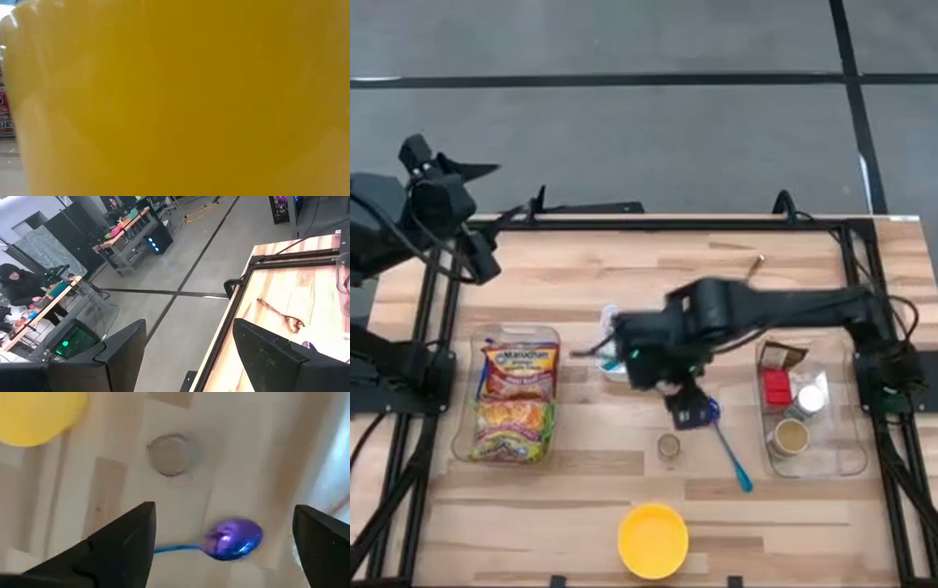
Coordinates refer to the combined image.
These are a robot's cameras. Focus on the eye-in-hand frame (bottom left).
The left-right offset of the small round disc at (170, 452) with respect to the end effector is 4 cm left.
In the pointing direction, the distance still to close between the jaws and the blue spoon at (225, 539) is 17 cm.
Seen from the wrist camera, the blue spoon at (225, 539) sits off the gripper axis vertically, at 13 cm down.
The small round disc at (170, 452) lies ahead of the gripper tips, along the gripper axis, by 16 cm.
